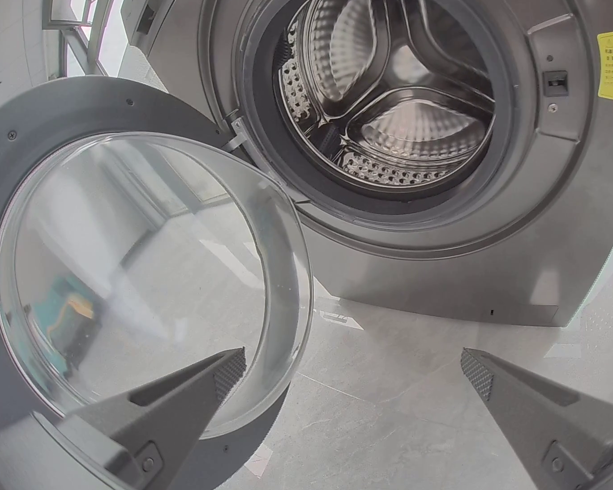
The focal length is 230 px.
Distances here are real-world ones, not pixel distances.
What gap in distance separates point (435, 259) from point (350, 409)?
1.251 feet

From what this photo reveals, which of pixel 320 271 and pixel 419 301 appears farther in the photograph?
pixel 320 271

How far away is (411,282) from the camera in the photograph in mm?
395

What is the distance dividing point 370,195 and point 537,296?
32.3 cm

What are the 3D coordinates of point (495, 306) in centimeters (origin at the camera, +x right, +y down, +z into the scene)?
(32.8, 11.6, 32.4)

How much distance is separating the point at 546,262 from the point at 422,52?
40.9 cm

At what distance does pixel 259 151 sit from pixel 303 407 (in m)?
0.565

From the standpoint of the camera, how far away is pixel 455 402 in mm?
336

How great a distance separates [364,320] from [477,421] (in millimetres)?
352

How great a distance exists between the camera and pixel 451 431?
12.04 inches

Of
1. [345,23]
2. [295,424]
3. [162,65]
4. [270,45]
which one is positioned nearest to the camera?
[270,45]

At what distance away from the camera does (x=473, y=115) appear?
0.348m

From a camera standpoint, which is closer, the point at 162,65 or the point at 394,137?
the point at 162,65

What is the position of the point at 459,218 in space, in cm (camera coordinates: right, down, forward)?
(18.2, -3.1, 24.2)

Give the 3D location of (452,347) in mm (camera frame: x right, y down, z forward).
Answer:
(301, 224, 410)

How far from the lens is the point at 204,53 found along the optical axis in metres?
0.239

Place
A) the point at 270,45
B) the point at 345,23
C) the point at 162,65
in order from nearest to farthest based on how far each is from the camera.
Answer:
the point at 270,45 < the point at 162,65 < the point at 345,23

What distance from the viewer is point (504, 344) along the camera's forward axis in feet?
1.128

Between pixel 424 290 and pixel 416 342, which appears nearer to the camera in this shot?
pixel 424 290

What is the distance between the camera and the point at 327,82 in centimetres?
48.3

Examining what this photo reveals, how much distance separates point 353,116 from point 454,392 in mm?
645

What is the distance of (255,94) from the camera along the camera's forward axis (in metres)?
0.261

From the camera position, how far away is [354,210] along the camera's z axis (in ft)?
1.134
